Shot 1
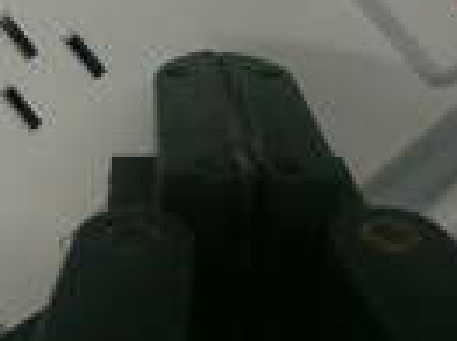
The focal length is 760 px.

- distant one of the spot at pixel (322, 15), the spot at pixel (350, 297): The spot at pixel (322, 15)
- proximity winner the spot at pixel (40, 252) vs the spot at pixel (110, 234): The spot at pixel (110, 234)
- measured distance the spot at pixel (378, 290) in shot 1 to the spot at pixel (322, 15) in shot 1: 2 in
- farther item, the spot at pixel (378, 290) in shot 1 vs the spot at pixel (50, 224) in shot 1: The spot at pixel (50, 224) in shot 1
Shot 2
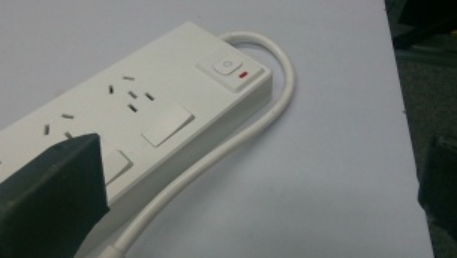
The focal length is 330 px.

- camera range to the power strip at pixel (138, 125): 7 in
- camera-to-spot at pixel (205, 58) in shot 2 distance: 9 in
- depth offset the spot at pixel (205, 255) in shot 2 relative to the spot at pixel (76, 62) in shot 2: -4 in
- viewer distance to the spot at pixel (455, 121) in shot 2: 41 in
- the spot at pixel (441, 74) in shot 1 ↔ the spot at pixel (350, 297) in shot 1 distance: 2 in
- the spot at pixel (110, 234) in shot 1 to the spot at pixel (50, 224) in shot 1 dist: 2 in
